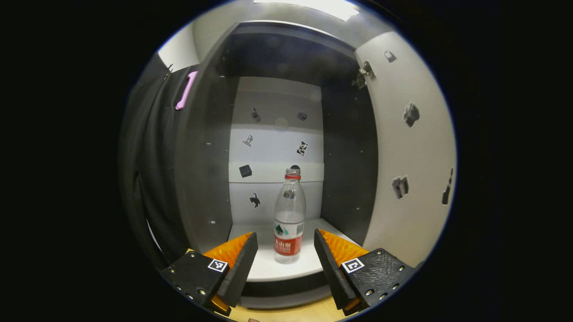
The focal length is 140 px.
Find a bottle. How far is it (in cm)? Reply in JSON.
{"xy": [289, 216], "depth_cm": 23.4}
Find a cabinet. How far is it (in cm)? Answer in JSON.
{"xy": [203, 170], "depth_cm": 22.7}
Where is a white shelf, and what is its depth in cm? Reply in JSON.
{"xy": [268, 268], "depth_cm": 22.2}
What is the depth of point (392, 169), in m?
0.23
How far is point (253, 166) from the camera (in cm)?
47.3
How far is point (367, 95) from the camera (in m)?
0.28
